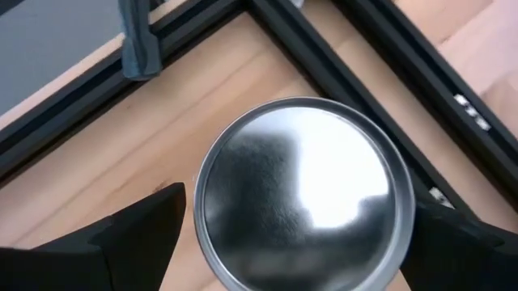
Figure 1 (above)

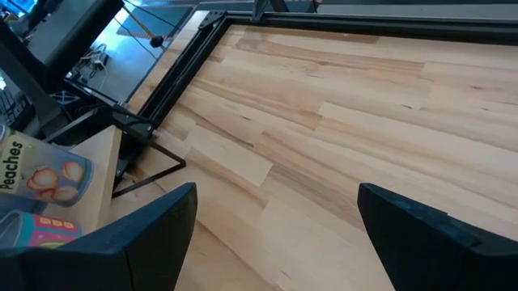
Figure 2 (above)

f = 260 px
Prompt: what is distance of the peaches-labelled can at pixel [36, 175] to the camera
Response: about 0.285 metres

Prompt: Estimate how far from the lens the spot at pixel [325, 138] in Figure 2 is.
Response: about 0.368 metres

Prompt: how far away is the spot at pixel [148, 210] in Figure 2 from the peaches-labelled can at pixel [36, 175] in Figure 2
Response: about 0.294 metres

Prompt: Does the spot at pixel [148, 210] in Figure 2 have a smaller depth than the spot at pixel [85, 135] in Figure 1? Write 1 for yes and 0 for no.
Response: 1

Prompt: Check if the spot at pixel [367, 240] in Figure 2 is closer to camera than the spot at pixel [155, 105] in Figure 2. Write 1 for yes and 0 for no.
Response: 1

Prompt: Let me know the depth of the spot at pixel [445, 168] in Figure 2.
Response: about 0.282 metres

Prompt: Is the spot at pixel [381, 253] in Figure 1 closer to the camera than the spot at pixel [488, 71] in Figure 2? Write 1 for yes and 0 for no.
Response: 1

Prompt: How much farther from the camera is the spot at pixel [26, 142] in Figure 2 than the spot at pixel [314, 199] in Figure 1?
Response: 0.194 metres

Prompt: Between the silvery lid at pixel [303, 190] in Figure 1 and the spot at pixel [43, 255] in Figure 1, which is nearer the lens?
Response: the spot at pixel [43, 255] in Figure 1

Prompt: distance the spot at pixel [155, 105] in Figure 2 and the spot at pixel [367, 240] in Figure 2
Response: about 0.524 metres

